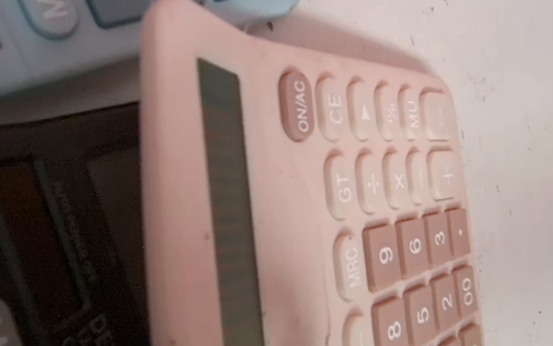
So how far away from us is pixel (159, 171) in this picture? Tell me briefly.
Pixel (159, 171) sits 8.1 centimetres from the camera.

Can you measure pixel (97, 324) to pixel (71, 221)? Tell me briefly.
Between pixel (97, 324) and pixel (71, 221), the distance is 2.2 centimetres.

Nearer to camera: pixel (370, 41), or pixel (43, 10)? Tell me briefly.
Of pixel (370, 41) and pixel (43, 10), the lower depth value goes to pixel (43, 10).

